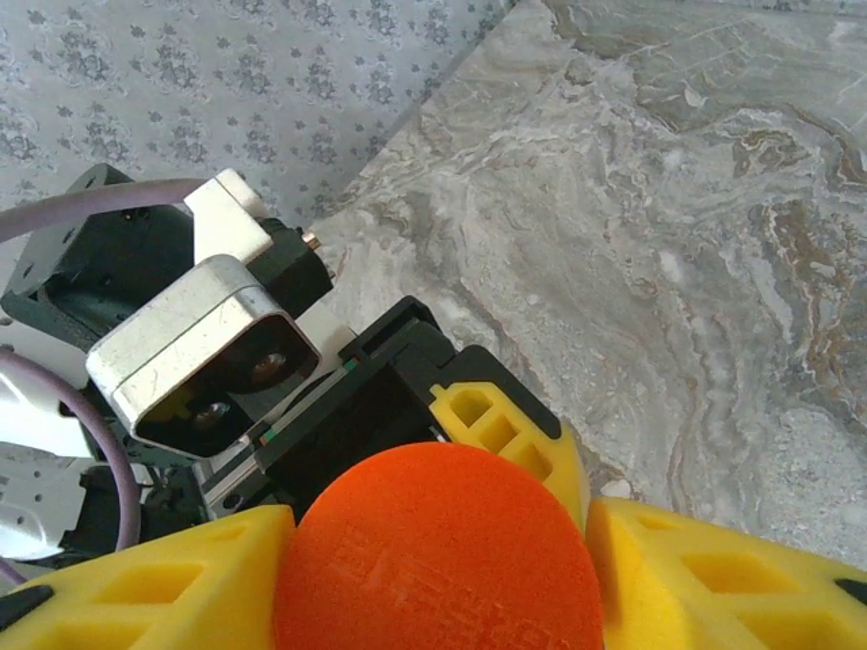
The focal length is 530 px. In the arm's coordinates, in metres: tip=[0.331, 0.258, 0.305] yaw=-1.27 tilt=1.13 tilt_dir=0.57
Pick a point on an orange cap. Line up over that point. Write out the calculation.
Orange cap: at (438, 547)
Where the gripper would land: (441, 525)
Offset right in the image ≈ 0.007 m
Offset up in the image ≈ -0.006 m
Image right, in the arm's axes = (cos(yaw), sin(yaw)) = (cos(-1.27), sin(-1.27)) = (0.296, -0.955)
Image up, in the arm's axes = (-sin(yaw), cos(yaw)) = (0.955, 0.296)
Move = offset right * image right + offset up * image up = 0.007 * (0.296, -0.955) + (-0.006) * (0.955, 0.296) = (-0.004, -0.008) m
New position = tip + move = (0.331, 0.258) + (-0.004, -0.008) = (0.327, 0.250) m
Length of the move = sqrt((-0.004)^2 + (-0.008)^2) = 0.009 m
Lined up before moving (within 0.02 m)? 0.009 < 0.02, so yes
